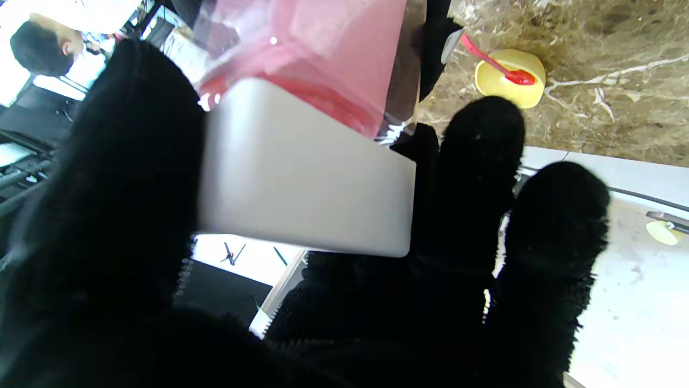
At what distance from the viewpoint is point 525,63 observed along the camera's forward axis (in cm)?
36.7

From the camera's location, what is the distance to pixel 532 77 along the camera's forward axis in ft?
1.261

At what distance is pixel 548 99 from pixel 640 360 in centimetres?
40.0

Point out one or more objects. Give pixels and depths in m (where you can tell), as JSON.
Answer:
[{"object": "bowl", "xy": [495, 83], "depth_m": 0.433}, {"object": "pink cup", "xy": [323, 48]}]

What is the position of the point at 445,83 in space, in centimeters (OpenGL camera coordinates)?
(18.4, 21.8, -55.7)

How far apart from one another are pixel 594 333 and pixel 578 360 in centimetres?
5.0

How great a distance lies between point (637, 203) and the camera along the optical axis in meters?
0.517

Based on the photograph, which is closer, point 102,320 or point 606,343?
point 102,320

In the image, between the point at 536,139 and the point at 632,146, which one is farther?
the point at 536,139

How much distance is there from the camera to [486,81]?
0.437m

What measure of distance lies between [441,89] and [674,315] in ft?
1.677

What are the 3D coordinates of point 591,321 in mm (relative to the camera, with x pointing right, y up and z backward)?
(395, -201, -472)

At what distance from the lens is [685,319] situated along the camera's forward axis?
0.406 metres

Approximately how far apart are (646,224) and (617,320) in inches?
6.95

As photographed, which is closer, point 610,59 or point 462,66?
point 610,59

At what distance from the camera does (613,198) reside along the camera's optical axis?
0.548 metres

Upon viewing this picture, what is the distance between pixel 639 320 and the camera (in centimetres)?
43.6

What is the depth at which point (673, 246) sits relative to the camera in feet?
1.498
